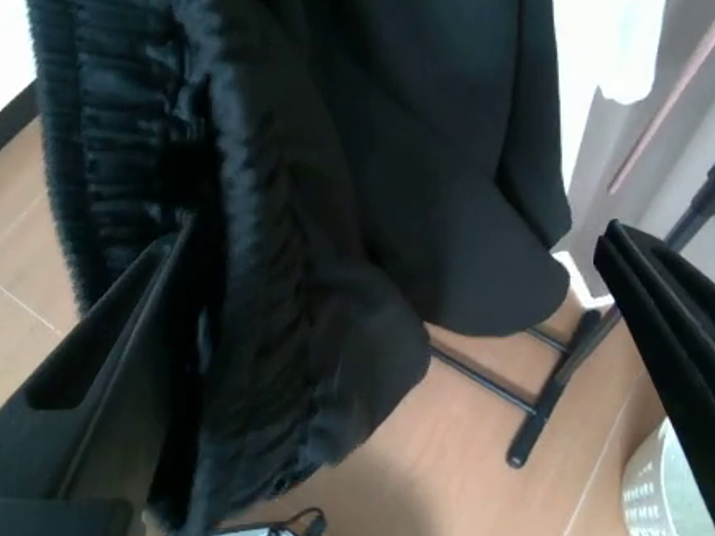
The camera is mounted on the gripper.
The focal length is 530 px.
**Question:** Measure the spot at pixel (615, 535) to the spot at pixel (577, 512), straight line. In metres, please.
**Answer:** 0.080 metres

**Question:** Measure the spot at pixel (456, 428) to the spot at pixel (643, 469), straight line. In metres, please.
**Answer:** 0.390 metres

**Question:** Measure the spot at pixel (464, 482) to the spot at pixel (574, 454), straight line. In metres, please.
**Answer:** 0.245 metres

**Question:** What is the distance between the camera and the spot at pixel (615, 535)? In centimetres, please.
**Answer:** 106.6 centimetres

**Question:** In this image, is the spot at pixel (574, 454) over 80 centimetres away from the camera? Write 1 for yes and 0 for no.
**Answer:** 1

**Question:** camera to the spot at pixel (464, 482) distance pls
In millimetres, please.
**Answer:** 1141 millimetres

